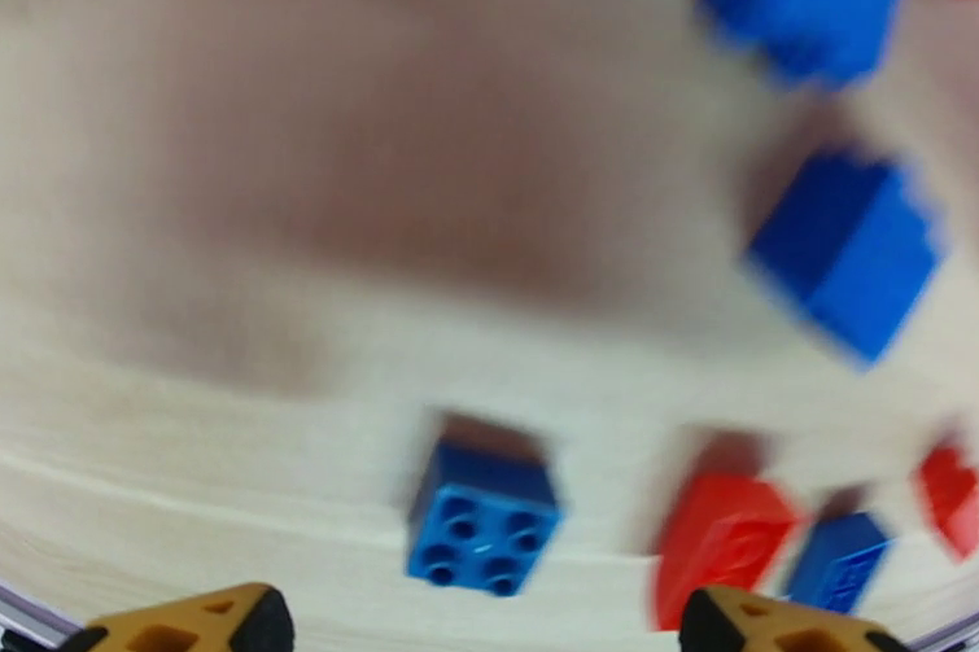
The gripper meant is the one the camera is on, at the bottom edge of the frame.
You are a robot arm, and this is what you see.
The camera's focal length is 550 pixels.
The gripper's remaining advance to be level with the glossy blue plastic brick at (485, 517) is thirty-four millimetres.
